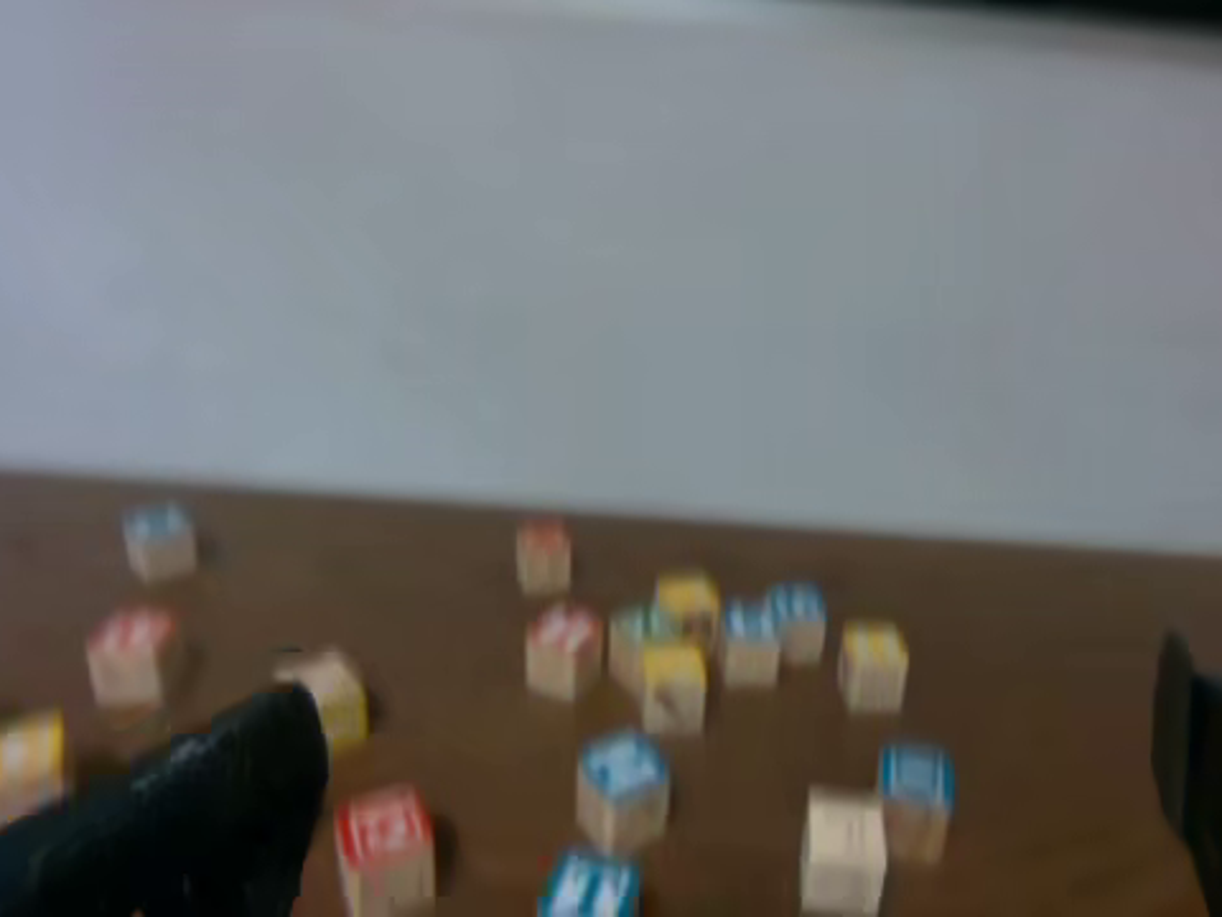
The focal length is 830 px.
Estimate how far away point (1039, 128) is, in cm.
56.3
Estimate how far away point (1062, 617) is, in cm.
56.0
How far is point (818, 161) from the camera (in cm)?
56.6
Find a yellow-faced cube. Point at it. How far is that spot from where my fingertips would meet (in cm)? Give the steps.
Where the fingertips would meet: at (730, 758), depth ≈ 9.5 cm
Yellow-faced cube: at (675, 666), depth ≈ 41.9 cm
Forward = object depth − fingertip depth = 41.9 − 9.5 = 32.4 cm
Right of the fingertips ≈ -2.8 cm
Down from the fingertips ≈ 7.2 cm
Total distance = √(forward² + right² + down²) = √(32.4² + (-2.8)² + 7.2²) = 33.3 cm
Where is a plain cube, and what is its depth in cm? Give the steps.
Position in the image: (161, 536)
Edge pixels: (155, 504), (167, 577)
Size in the image = √((167 − 155)² + (577 − 504)²) = 74 px
Physical size ≈ 4.7 cm
Depth = focal length × physical size ÷ size in the image = 830 × 4.7 ÷ 74 = 52.7 cm
